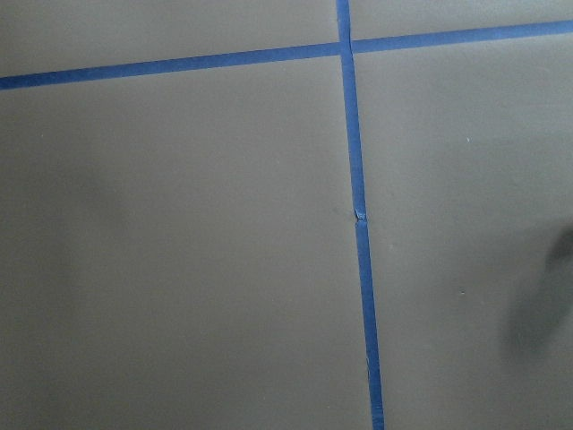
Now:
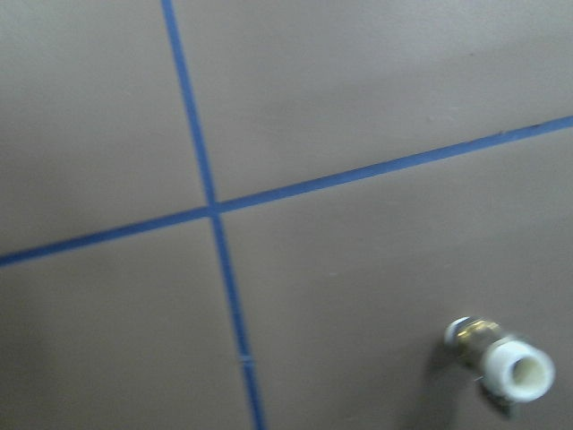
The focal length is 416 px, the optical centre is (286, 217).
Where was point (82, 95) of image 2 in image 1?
out of view
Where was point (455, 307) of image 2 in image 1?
out of view
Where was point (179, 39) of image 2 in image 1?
out of view
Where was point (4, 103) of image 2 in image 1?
out of view
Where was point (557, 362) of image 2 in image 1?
out of view
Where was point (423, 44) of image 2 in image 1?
out of view
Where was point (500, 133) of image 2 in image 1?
out of view
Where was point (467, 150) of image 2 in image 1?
out of view
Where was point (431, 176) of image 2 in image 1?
out of view
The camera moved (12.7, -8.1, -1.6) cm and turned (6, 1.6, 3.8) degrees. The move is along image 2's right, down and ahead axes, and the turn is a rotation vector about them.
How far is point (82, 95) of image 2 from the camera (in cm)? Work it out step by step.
In image 1: out of view, so can't triangulate
Depth: about 36.2 cm
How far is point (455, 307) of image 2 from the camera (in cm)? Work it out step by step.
In image 1: out of view, so can't triangulate
Depth: about 35.8 cm
